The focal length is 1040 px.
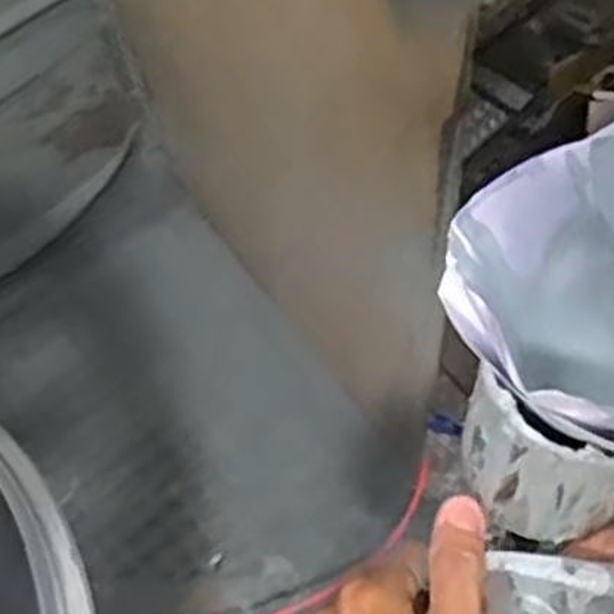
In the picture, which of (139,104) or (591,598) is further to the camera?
(139,104)

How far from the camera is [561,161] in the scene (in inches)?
14.02

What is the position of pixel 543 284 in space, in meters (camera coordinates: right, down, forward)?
(0.085, -0.008, 0.366)

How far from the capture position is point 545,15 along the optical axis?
1.57m

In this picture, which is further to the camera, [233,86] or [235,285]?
[235,285]

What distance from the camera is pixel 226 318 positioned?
1.65 m

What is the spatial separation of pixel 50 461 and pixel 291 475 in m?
0.35

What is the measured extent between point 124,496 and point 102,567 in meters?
0.10

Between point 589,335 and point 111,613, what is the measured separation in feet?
3.65

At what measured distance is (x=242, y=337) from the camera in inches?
64.67

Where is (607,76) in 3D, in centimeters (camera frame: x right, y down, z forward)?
(46.5, -35.8, 159.5)

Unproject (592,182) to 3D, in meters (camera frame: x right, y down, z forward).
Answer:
(0.100, -0.044, 0.358)

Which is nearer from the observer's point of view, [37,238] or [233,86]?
[233,86]

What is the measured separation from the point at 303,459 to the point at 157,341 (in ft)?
0.94

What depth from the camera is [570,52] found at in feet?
5.23

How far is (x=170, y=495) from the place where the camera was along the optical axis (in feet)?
4.67

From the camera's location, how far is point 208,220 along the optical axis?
5.467 ft

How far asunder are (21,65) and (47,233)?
0.25 metres

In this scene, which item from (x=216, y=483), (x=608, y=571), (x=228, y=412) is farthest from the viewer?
(x=228, y=412)

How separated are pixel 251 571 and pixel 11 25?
0.77m

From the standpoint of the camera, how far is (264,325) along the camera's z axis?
165.9cm

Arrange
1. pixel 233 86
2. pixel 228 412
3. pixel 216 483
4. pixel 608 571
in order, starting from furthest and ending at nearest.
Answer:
pixel 228 412
pixel 216 483
pixel 233 86
pixel 608 571

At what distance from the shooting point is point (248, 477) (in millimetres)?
1526
